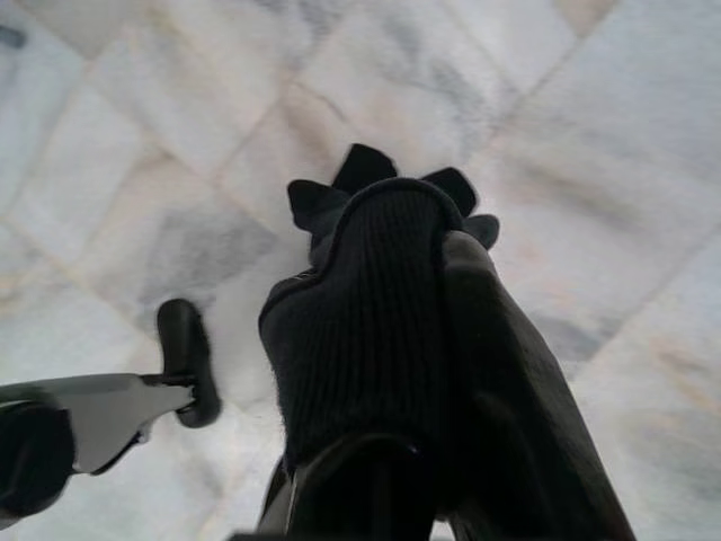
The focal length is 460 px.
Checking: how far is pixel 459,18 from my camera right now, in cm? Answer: Looks like 62.6 cm.
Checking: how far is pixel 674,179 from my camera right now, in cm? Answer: Looks like 61.4 cm.
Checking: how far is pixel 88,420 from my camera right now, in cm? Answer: Looks like 39.9 cm.
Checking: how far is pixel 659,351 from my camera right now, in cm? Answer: Looks like 62.0 cm.
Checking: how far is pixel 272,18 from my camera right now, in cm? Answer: Looks like 64.9 cm.
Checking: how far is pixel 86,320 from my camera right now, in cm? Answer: Looks like 68.3 cm.
